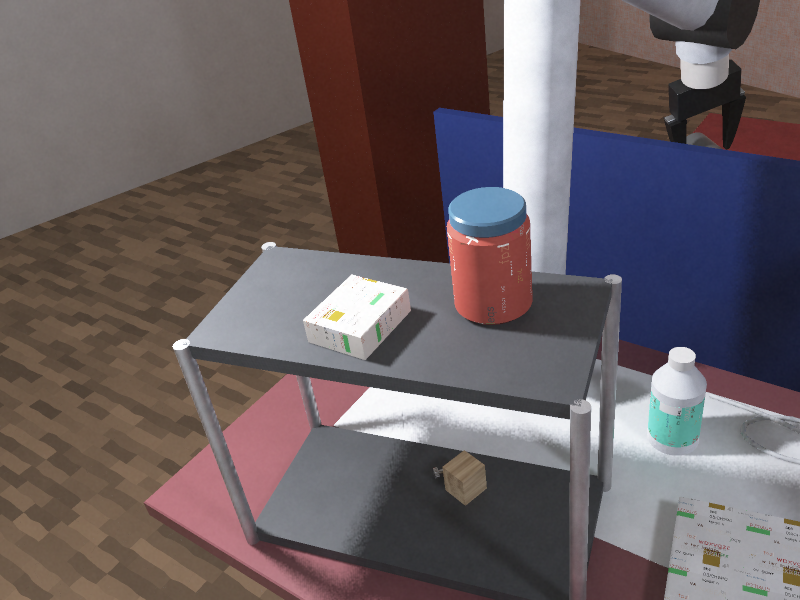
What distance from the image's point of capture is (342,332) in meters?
0.712

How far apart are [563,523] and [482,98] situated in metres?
1.643

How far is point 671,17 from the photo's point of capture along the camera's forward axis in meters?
1.036

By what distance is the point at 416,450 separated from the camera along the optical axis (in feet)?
3.335

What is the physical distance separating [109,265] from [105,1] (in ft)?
3.452

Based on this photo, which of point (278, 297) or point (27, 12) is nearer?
point (278, 297)

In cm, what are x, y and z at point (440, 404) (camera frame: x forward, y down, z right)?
(110.6, 14.9, 5.8)

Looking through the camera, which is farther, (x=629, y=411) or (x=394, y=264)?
(x=629, y=411)

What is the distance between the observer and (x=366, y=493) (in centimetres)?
96.8

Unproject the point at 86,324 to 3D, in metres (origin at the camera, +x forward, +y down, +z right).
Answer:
(2.591, 0.082, -1.049)

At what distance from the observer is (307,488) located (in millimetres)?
987

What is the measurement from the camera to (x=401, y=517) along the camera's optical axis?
3.057 feet

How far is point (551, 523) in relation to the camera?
0.898 metres

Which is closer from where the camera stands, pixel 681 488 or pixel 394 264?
pixel 394 264

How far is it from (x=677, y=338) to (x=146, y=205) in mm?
2518

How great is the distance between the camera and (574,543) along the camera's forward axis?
0.730 meters

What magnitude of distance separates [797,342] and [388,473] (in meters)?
0.684
